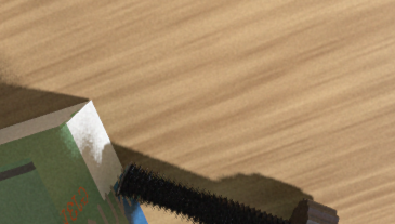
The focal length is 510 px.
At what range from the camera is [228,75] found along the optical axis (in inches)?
5.36

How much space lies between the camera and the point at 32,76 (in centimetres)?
14.5

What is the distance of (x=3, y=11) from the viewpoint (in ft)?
0.459

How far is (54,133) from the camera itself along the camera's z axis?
0.408 feet

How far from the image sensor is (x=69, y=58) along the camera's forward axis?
142 mm

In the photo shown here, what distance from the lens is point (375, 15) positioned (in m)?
0.123
